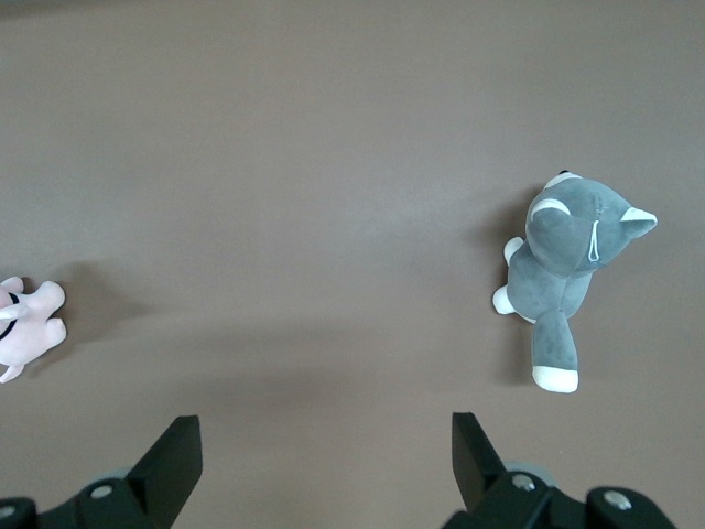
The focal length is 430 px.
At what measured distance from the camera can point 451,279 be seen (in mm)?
627

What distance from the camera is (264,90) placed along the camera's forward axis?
0.620 meters

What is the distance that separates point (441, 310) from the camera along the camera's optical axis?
62.8cm

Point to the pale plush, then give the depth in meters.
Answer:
[28,324], 0.565 meters

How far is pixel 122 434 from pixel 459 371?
0.512 meters

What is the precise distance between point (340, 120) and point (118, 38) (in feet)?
1.145

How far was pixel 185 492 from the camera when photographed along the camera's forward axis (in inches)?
5.27

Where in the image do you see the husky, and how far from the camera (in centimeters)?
[567, 270], 50.6 centimeters

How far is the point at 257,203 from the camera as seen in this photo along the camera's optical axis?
24.57 inches

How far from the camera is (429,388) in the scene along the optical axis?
63.1 cm

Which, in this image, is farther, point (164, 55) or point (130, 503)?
point (164, 55)

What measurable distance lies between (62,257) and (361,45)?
54.1 cm

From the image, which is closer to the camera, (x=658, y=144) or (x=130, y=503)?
(x=130, y=503)

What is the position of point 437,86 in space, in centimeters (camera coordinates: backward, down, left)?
(-62.0, -26.3, -12.1)

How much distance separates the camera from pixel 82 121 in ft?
2.040

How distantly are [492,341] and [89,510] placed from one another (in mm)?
596

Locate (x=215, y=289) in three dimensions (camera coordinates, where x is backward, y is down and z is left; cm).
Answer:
(-62.7, 3.4, 20.6)

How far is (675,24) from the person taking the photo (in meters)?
0.618
